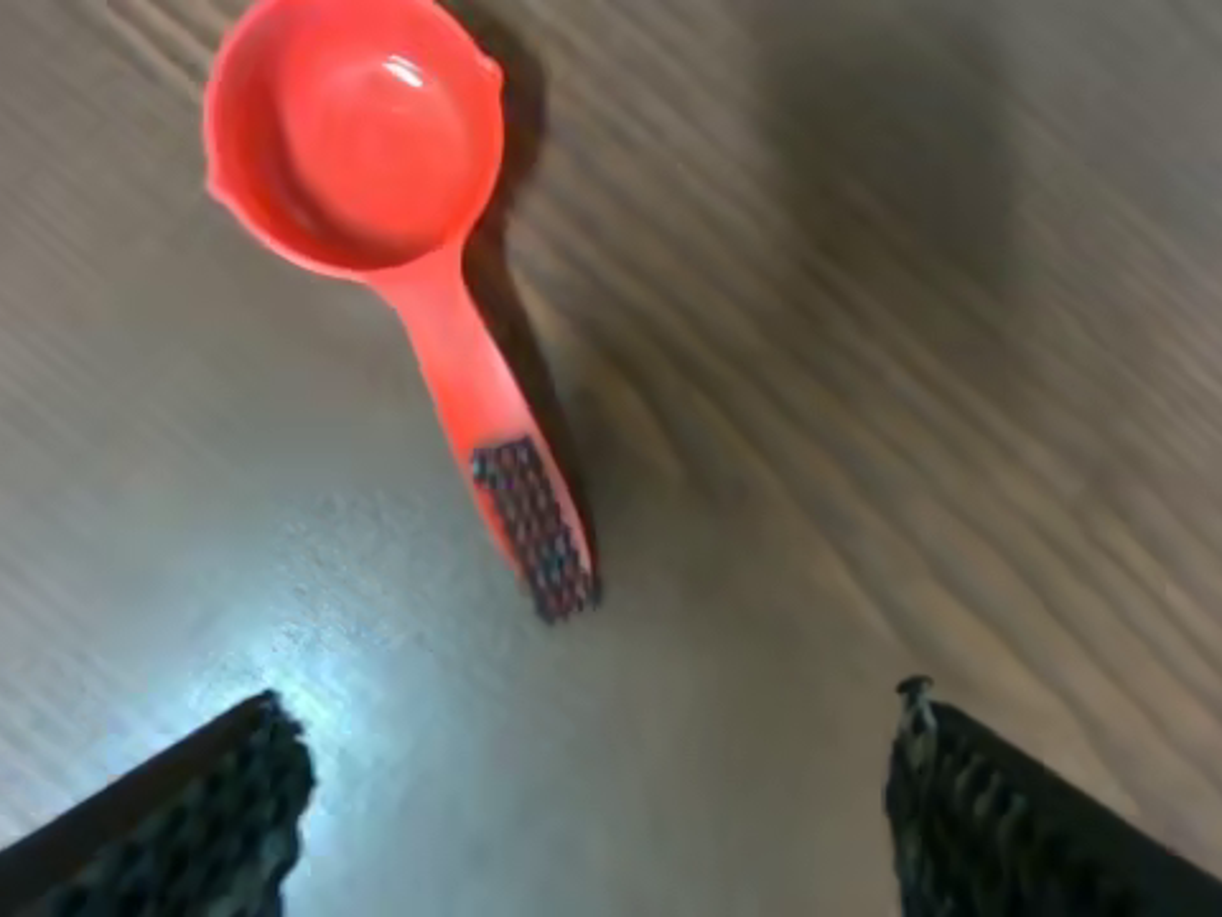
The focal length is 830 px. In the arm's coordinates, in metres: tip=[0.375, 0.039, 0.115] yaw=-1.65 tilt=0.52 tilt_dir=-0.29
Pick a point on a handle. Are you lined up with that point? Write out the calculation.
Handle: pixel (474, 385)
Spot straight below the gripper: (545, 614)
Offset right in the picture ≈ -0.018 m
Offset up in the picture ≈ 0.056 m
Picture right, in the arm's axes = (cos(yaw), sin(yaw)) = (cos(-1.65), sin(-1.65)) = (-0.079, -0.997)
Picture up, in the arm's axes = (-sin(yaw), cos(yaw)) = (0.997, -0.079)
Move = offset right × picture right + offset up × picture up = -0.018 × (-0.079, -0.997) + 0.056 × (0.997, -0.079) = (0.057, 0.014) m
Target = tip + move = (0.375, 0.039) + (0.057, 0.014) = (0.432, 0.053) m
Length of the move = √(0.057² + 0.014²) = 0.059 m
Lined up (within 0.02 m)? 0.059 ≥ 0.02, so no
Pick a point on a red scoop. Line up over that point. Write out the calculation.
Red scoop: pixel (439, 301)
Spot straight below the gripper: (545, 614)
Offset right in the picture ≈ -0.026 m
Offset up in the picture ≈ 0.075 m
Picture right, in the arm's axes = (cos(yaw), sin(yaw)) = (cos(-1.65), sin(-1.65)) = (-0.079, -0.997)
Picture up, in the arm's axes = (-sin(yaw), cos(yaw)) = (0.997, -0.079)
Move = offset right × picture right + offset up × picture up = -0.026 × (-0.079, -0.997) + 0.075 × (0.997, -0.079) = (0.077, 0.020) m
Target = tip + move = (0.375, 0.039) + (0.077, 0.020) = (0.452, 0.059) m
Length of the move = √(0.077² + 0.020²) = 0.080 m
Lined up before moving (within 0.02 m)? 0.080 ≥ 0.02, so no
